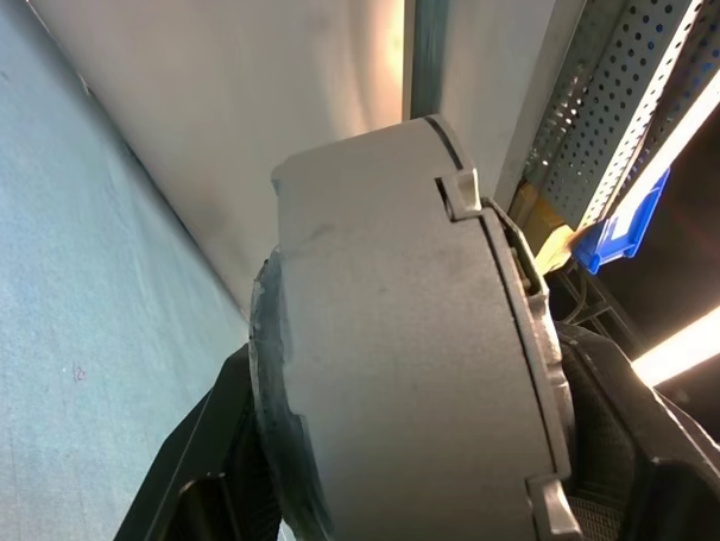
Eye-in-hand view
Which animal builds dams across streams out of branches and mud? The beaver
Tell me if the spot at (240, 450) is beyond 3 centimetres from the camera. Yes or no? Yes.
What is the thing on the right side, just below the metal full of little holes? It looks like a blue plastic bin.
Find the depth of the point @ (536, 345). 6.4 centimetres.
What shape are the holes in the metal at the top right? The holes are round.
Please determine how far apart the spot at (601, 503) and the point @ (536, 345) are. 2.8 centimetres.
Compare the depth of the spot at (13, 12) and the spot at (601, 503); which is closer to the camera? The spot at (601, 503).
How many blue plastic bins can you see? Just one
